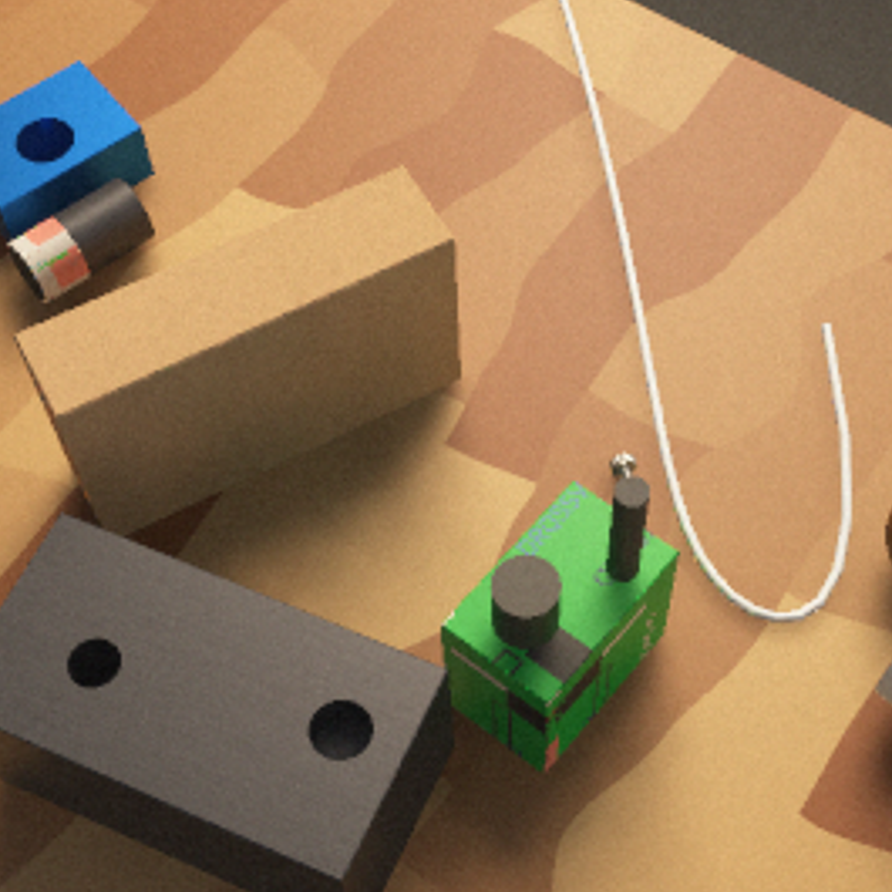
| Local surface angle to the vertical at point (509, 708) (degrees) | 0 |
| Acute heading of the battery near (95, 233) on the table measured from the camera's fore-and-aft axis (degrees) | 54 |
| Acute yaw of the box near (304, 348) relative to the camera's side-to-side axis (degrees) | 28 |
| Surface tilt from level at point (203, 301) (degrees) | 0 |
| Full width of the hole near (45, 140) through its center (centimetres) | 2.3 |
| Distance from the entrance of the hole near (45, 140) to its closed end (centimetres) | 1.8 |
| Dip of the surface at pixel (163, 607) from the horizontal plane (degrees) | 0 |
